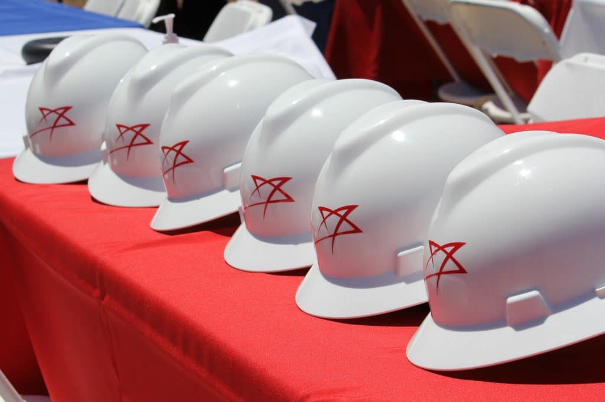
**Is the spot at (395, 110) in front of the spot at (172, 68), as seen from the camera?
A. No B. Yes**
B. Yes

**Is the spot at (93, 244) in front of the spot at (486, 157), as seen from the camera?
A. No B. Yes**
A. No

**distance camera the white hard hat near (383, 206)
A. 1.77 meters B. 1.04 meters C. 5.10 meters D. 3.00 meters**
B. 1.04 meters

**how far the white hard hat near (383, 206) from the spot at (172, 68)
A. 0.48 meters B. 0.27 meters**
A. 0.48 meters

